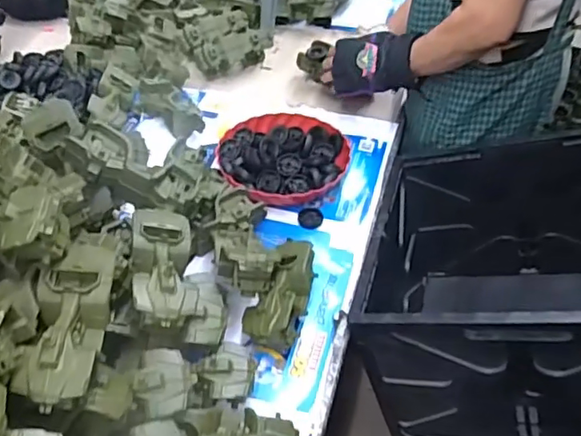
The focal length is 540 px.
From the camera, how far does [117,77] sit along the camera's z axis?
1161mm

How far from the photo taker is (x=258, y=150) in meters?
1.022

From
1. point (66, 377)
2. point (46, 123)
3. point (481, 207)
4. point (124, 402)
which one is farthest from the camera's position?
point (481, 207)

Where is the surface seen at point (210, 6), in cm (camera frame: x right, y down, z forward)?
(-20.8, -52.7, 141.3)

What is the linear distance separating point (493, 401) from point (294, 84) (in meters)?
0.790

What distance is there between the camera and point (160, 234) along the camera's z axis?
2.235 ft

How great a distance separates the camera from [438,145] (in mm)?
1121

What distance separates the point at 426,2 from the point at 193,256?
604 mm

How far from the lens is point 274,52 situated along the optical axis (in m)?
1.394

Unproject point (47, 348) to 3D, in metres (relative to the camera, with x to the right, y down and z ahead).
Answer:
(-0.228, 0.122, 0.476)

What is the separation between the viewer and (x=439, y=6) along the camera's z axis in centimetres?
101.6

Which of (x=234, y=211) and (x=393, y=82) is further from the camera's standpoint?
(x=393, y=82)

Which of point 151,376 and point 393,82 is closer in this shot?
point 151,376

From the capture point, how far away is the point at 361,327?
31.43 inches

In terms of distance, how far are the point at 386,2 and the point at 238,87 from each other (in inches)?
21.72

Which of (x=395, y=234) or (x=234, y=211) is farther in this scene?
(x=395, y=234)

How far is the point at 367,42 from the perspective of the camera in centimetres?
109.4

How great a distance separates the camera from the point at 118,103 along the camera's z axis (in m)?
1.110

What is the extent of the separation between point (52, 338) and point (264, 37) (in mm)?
1013

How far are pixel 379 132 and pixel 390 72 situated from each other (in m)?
0.113

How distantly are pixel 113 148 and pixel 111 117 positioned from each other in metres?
0.387

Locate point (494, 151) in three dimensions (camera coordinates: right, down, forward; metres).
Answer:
(0.360, -0.114, 1.059)

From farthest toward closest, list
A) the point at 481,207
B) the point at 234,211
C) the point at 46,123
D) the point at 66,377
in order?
the point at 481,207 → the point at 234,211 → the point at 46,123 → the point at 66,377
